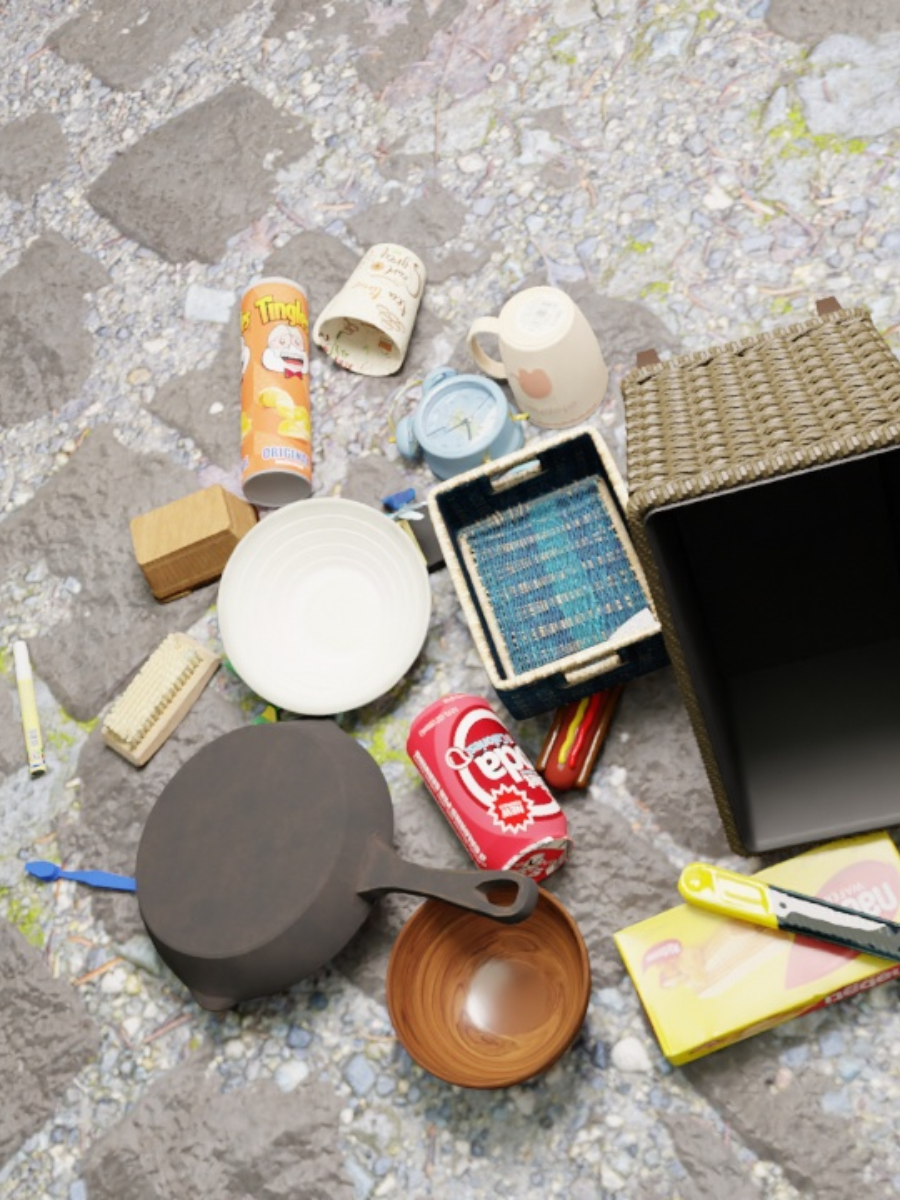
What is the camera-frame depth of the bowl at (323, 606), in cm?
125.3
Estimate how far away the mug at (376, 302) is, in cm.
139.6
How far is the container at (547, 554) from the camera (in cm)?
115.6
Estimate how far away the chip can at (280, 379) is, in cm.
138.5
